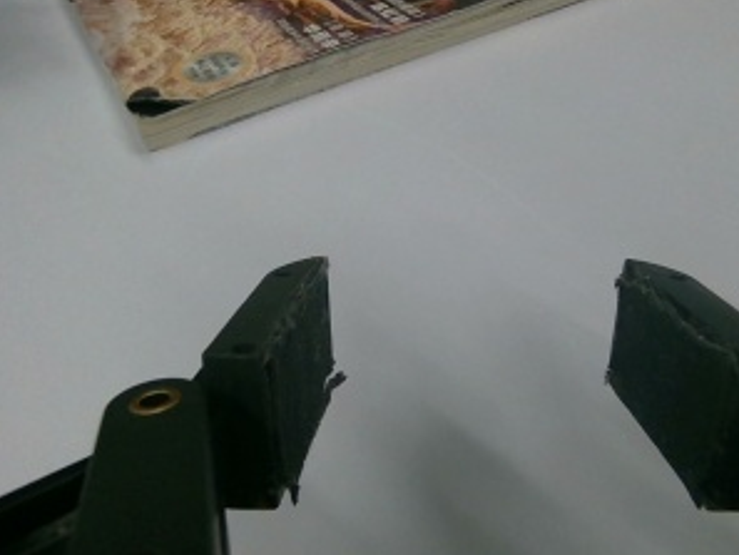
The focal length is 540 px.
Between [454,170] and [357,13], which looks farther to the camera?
[357,13]

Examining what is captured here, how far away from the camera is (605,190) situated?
0.180 meters

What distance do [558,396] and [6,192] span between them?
0.629 feet

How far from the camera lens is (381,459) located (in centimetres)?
13.1

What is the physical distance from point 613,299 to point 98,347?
0.481ft

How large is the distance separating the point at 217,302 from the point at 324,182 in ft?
0.186

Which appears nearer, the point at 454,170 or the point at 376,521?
the point at 376,521

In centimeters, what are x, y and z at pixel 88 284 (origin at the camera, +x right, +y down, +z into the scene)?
(-8.3, 0.2, 17.0)

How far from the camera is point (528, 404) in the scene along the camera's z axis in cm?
13.6

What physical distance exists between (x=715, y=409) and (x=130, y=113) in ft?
0.687

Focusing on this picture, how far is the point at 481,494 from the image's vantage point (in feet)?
0.408

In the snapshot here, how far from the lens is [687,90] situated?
0.212 meters

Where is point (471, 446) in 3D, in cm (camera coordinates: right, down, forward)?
(2.5, 4.2, 13.1)

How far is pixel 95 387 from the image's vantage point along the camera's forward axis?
0.149 metres

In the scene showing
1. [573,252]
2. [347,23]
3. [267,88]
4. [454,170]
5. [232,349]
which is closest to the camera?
[232,349]

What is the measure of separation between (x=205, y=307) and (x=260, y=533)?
6.6cm

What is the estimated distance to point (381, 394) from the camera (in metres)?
0.142

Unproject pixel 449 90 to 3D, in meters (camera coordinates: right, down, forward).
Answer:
(0.033, -0.077, 0.220)

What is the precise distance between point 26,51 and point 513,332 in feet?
0.801

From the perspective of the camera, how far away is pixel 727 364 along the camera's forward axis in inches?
2.54

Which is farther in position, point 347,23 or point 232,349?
point 347,23

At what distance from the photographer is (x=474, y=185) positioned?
18.6 centimetres

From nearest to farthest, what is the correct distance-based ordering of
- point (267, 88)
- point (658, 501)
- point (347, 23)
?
point (658, 501) < point (267, 88) < point (347, 23)
